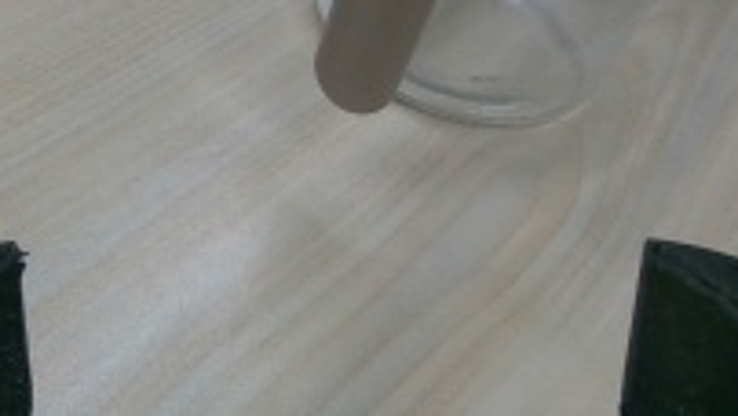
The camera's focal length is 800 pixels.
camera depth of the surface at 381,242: 16.7 cm
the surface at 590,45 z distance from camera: 18.7 cm
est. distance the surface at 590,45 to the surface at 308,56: 6.6 cm
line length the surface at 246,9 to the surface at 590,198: 9.7 cm
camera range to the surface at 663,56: 24.2 cm
